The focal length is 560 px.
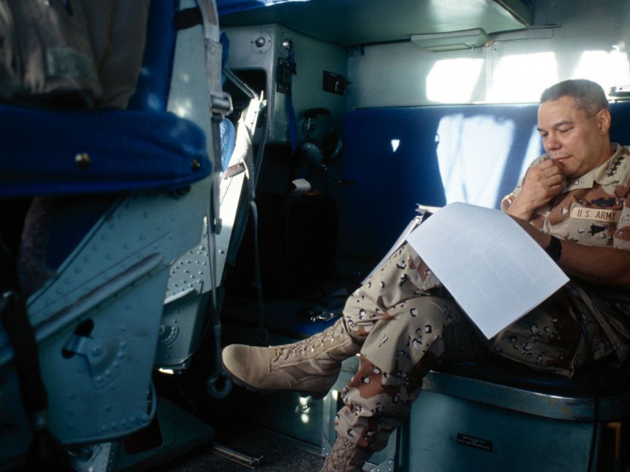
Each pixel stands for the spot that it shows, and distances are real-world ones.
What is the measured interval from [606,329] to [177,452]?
1381mm

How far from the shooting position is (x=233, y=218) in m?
2.00

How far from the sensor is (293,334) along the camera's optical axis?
79.2 inches

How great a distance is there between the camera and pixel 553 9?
2.58 meters

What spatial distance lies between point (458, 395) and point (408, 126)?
1.34m

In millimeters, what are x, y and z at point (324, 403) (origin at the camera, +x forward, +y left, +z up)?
(1903, -33, -560)

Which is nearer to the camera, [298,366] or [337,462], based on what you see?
[337,462]

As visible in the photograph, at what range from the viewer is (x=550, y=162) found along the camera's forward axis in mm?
1885

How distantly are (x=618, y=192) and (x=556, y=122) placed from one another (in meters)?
0.31

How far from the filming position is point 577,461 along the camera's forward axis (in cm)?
145

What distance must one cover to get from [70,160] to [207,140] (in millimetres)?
314

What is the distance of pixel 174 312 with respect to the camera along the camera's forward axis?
155 centimetres

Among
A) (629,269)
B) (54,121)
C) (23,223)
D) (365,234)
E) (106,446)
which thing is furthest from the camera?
(365,234)

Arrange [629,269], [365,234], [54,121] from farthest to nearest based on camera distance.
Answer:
1. [365,234]
2. [629,269]
3. [54,121]

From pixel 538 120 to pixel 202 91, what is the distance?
4.22ft

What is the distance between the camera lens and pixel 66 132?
845 millimetres

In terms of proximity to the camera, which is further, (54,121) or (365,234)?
(365,234)

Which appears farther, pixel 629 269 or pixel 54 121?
pixel 629 269

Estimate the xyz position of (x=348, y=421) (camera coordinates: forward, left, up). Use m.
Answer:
(1.49, -0.09, -0.49)

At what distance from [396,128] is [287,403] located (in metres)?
1.30

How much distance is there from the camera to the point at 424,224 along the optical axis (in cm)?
152

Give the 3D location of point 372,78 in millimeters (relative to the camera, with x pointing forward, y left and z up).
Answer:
(3142, -324, 889)

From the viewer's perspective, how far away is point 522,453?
153 cm
